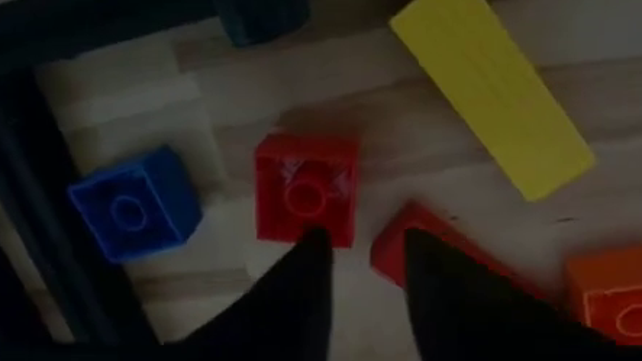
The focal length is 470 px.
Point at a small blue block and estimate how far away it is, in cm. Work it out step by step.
Pixel: (138, 203)
Edge pixels: (88, 227), (193, 188)
Size in pixels = sqrt((193 - 88)^2 + (227 - 188)^2) = 112 px
Physical size ≈ 3.8 cm
Depth = focal length * physical size / size in pixels = 470 * 3.8 / 112 = 15.9 cm
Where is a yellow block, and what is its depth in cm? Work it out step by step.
Pixel: (449, 29)
Edge pixels: (461, 113), (530, 62)
Size in pixels = sqrt((530 - 461)^2 + (113 - 62)^2) = 86 px
Physical size ≈ 2.3 cm
Depth = focal length * physical size / size in pixels = 470 * 2.3 / 86 = 12.6 cm
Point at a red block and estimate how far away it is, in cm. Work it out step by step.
Pixel: (305, 164)
Edge pixels: (256, 186), (356, 193)
Size in pixels = sqrt((356 - 256)^2 + (193 - 186)^2) = 100 px
Physical size ≈ 3.2 cm
Depth = focal length * physical size / size in pixels = 470 * 3.2 / 100 = 15.0 cm
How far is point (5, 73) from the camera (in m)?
0.152
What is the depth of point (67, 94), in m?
0.170
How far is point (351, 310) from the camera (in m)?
0.190
